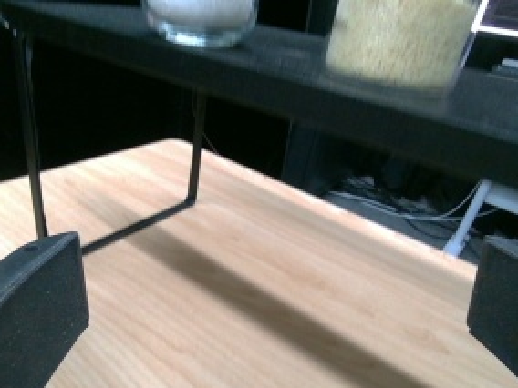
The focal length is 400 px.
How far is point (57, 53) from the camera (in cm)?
116.8
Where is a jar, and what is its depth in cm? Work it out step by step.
Pixel: (199, 22)
Edge pixels: (148, 23), (254, 23)
Apparent size = 254 - 148 = 106 px
True size ≈ 5.4 cm
Depth = focal length * true size / apparent size = 400 * 5.4 / 106 = 20.4 cm
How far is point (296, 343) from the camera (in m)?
0.324
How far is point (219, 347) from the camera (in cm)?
31.1
